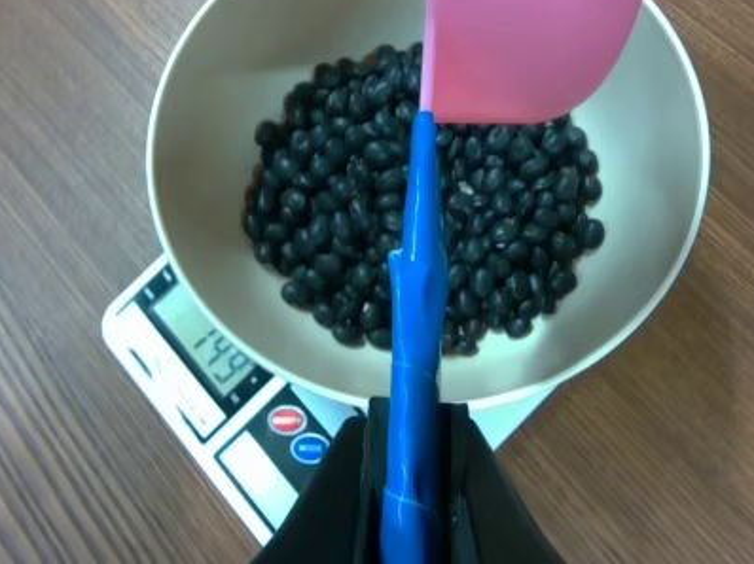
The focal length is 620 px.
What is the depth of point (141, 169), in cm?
29.8
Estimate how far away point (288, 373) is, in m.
0.163
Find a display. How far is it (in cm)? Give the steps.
Pixel: (224, 364)
Edges: (162, 299), (240, 384)
Size in the image = sqrt((240 - 162)^2 + (384 - 299)^2) = 115 px
True size ≈ 5.0 cm
Distance = focal length * true size / size in the image = 620 * 5.0 / 115 = 27.0 cm
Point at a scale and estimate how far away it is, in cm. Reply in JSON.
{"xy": [254, 424], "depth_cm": 24.0}
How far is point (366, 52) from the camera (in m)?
0.255
